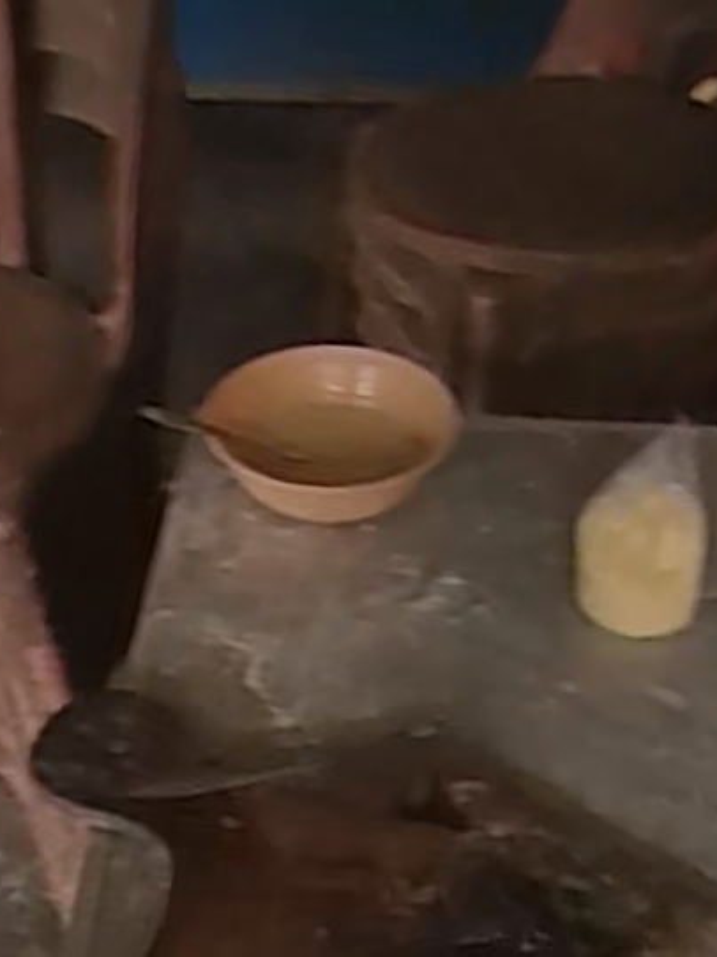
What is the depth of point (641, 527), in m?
0.711
